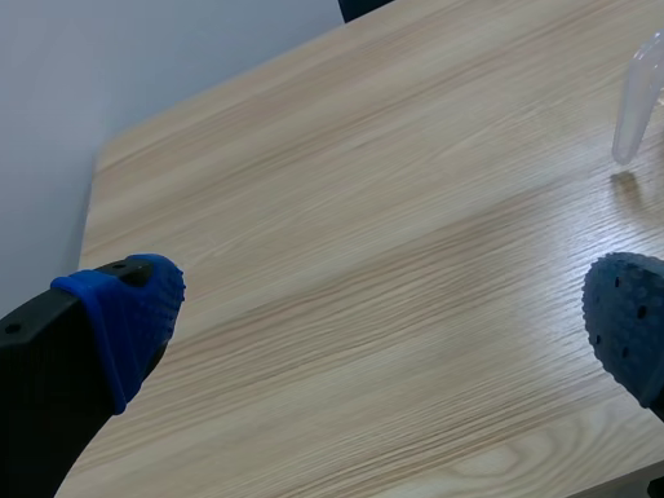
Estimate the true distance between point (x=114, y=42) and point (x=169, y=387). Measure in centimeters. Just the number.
51.0
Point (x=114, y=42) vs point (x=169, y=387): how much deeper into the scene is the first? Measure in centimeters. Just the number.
29.8
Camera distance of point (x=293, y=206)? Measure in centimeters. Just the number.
46.3
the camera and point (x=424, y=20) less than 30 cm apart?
no
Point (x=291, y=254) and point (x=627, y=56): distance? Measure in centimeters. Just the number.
33.5
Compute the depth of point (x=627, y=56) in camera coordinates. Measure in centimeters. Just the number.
43.0
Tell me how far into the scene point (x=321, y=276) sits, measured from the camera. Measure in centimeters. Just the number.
39.8
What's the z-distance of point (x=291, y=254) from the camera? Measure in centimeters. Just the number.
42.5
